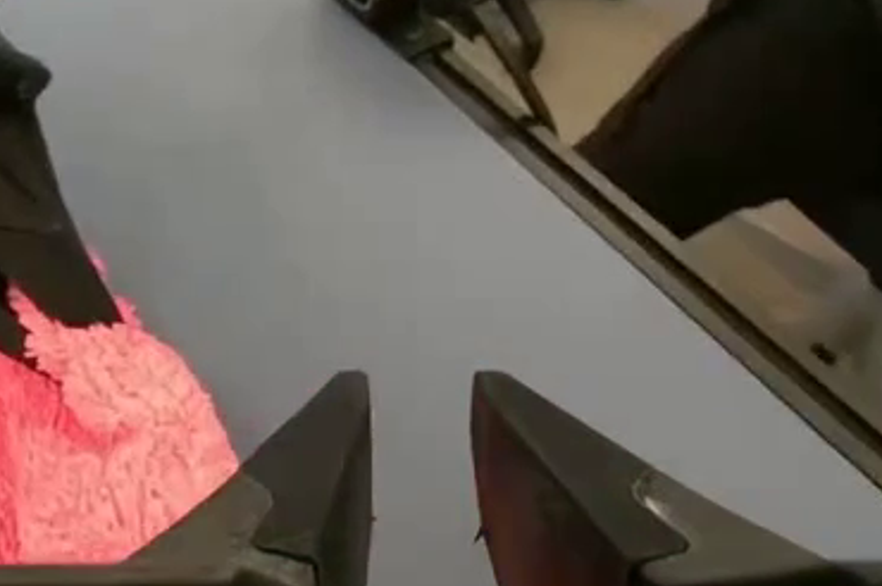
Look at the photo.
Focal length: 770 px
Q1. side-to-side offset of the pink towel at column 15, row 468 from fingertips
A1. Roughly 3.8 inches left.

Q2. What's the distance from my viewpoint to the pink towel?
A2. I'd say 7.7 inches.

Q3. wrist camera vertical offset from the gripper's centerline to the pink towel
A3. 2.3 inches down.

